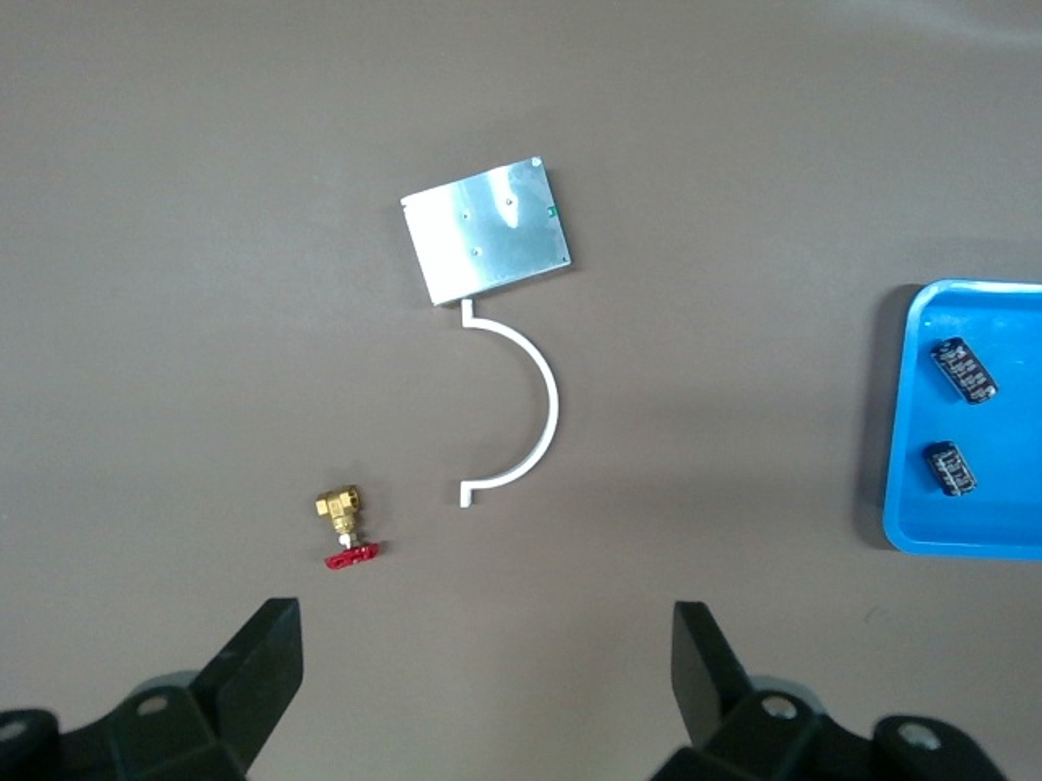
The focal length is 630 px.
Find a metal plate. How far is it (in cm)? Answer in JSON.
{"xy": [485, 231], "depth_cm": 56.3}
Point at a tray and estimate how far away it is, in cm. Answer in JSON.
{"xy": [993, 521], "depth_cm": 62.5}
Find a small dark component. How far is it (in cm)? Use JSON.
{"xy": [953, 353], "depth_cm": 59.1}
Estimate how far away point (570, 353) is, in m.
0.613
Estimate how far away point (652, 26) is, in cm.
57.7
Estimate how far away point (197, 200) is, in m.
0.595
